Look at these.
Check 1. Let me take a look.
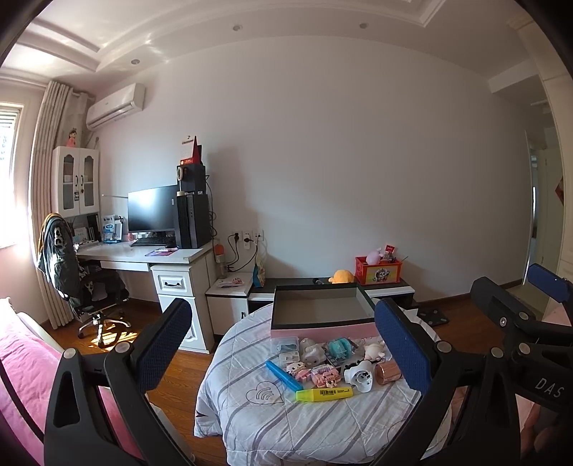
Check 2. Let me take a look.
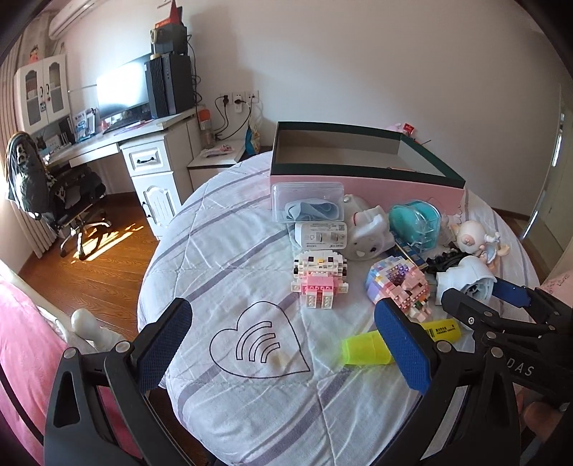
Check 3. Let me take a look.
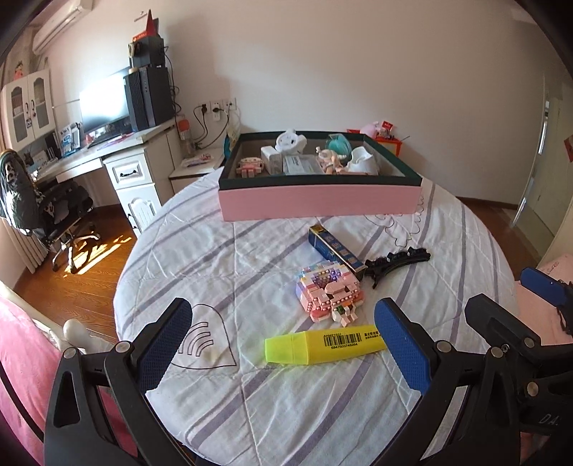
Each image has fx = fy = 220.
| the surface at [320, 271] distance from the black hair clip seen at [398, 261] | 0.09 m |
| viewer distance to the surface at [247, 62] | 1.03 m |
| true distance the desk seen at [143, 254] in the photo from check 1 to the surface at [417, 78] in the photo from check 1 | 2.81 m |
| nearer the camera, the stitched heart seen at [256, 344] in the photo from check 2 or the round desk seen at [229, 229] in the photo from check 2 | the stitched heart |
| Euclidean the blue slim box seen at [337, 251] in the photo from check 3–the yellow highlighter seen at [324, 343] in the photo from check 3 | 0.10 m |
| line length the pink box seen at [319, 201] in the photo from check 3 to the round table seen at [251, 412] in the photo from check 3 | 0.24 m |
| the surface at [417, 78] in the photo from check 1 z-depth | 1.41 m |
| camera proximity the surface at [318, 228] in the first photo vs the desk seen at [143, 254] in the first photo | the desk seen at [143, 254] in the first photo |
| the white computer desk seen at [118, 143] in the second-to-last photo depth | 0.85 m |
